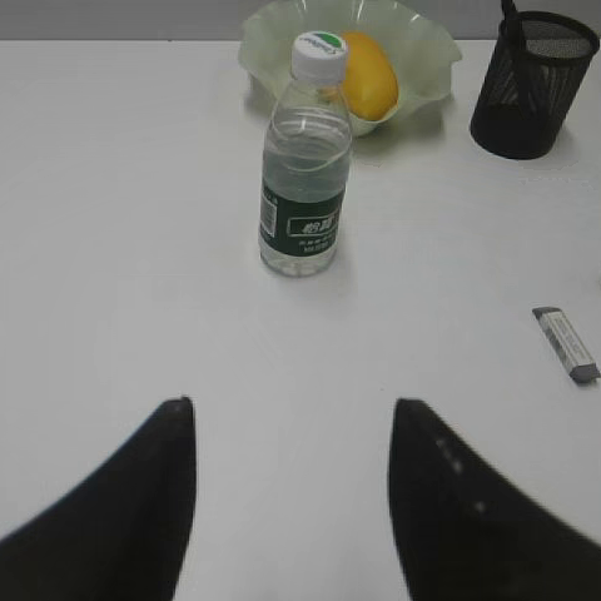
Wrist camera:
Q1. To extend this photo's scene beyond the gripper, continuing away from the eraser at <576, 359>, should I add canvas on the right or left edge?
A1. left

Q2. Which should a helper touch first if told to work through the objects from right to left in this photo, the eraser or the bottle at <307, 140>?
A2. the eraser

